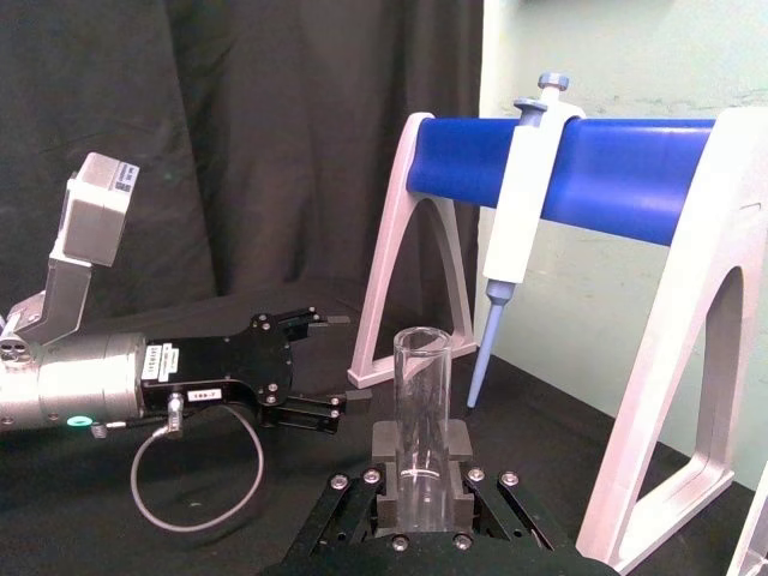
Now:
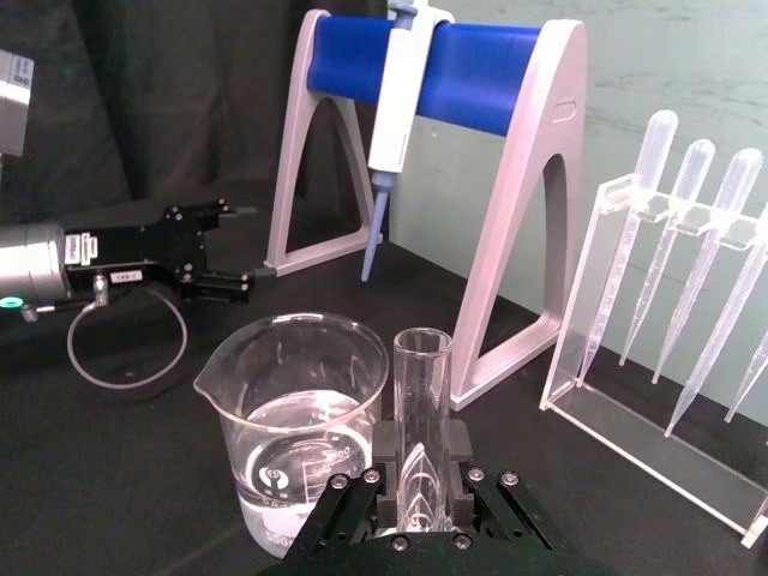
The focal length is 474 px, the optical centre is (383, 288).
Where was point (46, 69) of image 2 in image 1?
[151, 174]
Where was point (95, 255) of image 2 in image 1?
[174, 369]
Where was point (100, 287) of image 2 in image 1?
[175, 408]
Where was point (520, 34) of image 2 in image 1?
[681, 127]
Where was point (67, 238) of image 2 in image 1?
[148, 349]
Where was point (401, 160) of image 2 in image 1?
[522, 269]
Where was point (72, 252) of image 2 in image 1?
[151, 366]
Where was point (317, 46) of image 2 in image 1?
[419, 147]
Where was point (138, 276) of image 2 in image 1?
[217, 395]
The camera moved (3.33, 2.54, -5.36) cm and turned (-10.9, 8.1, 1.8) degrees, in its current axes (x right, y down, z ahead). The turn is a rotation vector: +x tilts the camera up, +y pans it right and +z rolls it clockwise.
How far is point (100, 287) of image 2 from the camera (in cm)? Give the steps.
In image 1: (175, 408)
Lens distortion: small
With the camera's turn undone = (175, 408) rotated by (10.9, -8.1, -1.8) degrees = (100, 328)
Shift in y = 328 - 287 = 41 px
Pixels from centre = 328 - 288 = 40 px
Depth = (focal length × move down - pixels from centre × move ahead) / shift = (474 × 2.54 - 40 × (-5.36)) / 41 = (1203.96 - (-214.4)) / 41 = 1418.36 / 41 = 34.6 cm
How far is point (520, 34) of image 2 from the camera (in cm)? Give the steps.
In image 1: (681, 127)
Lens distortion: small
With the camera's turn undone = (681, 127) rotated by (10.9, -8.1, -1.8) degrees = (609, 27)
Shift in x = 609 - 520 = 89 px
Pixels from centre = 609 - 383 = 226 px
Depth = (focal length × move right - pixels from centre × move ahead) / shift = (474 × 3.33 - 226 × (-5.36)) / 89 = (1578.42 - (-1211.36)) / 89 = 2789.78 / 89 = 31.3 cm
